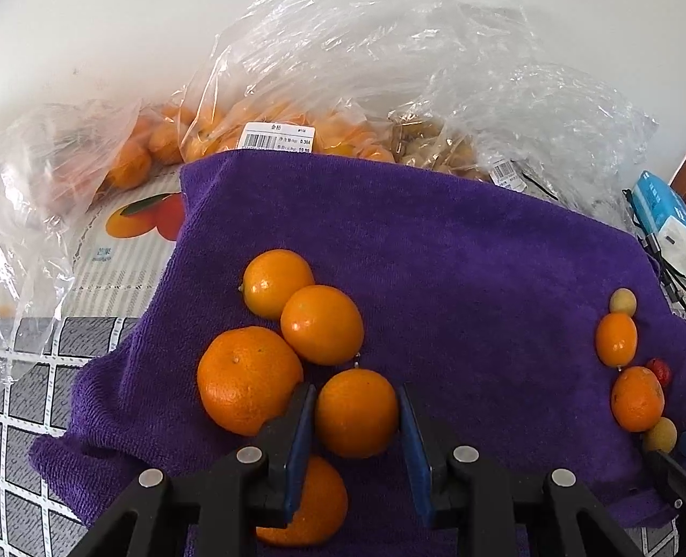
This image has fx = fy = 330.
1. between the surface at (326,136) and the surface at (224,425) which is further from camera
the surface at (326,136)
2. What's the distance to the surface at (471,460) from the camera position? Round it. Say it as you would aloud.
seven centimetres
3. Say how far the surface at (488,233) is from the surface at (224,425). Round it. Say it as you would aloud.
nineteen centimetres
